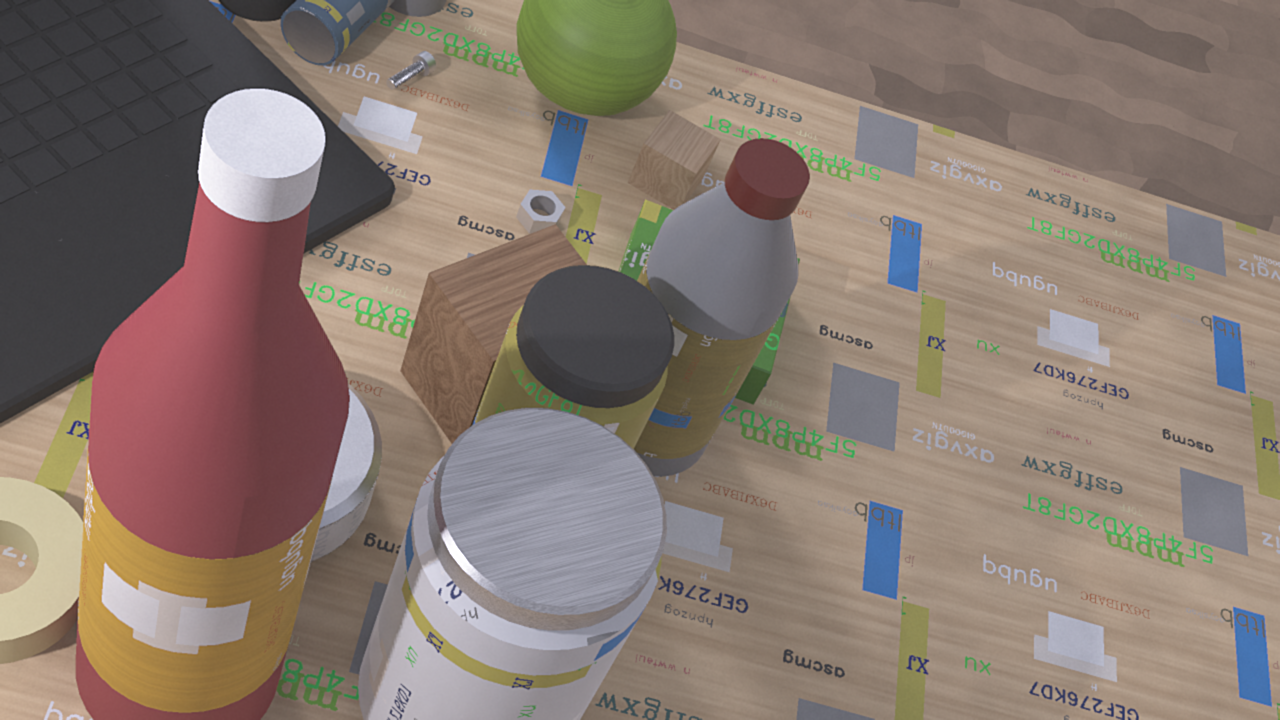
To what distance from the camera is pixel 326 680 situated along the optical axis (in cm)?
69.4

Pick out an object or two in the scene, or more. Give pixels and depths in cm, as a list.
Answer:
- bolt [418,67]: 89.0 cm
- nut [543,204]: 86.4 cm

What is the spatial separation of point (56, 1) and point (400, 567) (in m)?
0.386

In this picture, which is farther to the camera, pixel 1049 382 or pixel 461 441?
pixel 1049 382

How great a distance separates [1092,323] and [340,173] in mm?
392

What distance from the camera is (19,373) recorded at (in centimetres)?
72.2

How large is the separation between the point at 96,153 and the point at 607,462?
32.6 centimetres

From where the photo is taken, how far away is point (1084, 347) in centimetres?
91.5

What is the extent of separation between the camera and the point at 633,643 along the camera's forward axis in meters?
0.741

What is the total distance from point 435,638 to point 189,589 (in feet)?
0.281

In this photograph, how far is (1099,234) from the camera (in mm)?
968

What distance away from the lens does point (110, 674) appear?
0.620 m

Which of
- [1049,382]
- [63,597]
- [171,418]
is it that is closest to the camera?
[171,418]

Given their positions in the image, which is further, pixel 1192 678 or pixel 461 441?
pixel 1192 678

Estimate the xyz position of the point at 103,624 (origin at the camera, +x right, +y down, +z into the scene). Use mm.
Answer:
(-180, 89, 598)

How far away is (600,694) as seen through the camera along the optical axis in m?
0.723

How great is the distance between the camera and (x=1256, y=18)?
225.1cm

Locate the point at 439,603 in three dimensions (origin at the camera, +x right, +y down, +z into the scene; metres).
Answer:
(-0.066, 0.080, 0.584)
